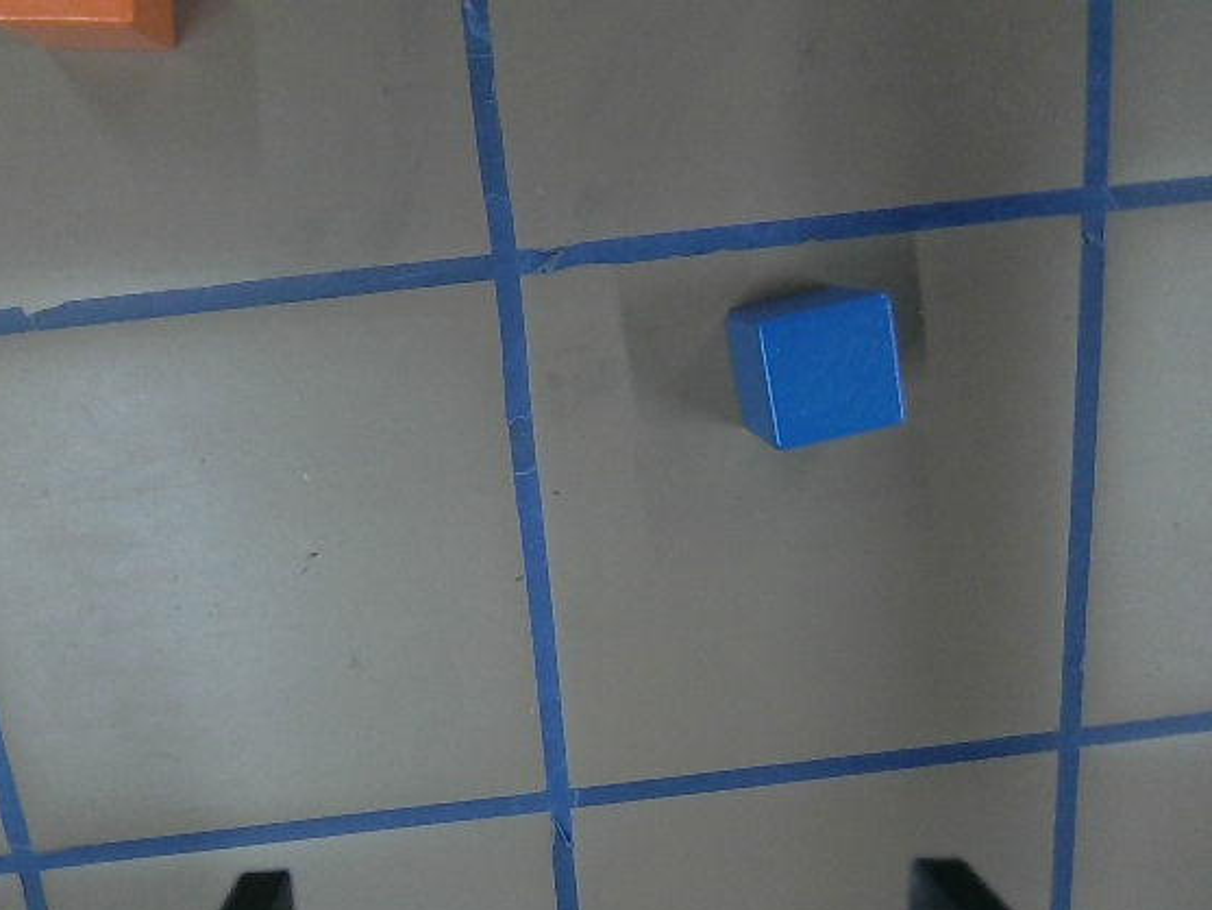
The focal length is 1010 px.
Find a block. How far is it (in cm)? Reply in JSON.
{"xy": [817, 375], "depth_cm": 36.8}
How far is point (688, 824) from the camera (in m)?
0.471
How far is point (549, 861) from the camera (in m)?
0.473
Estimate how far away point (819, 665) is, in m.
0.453
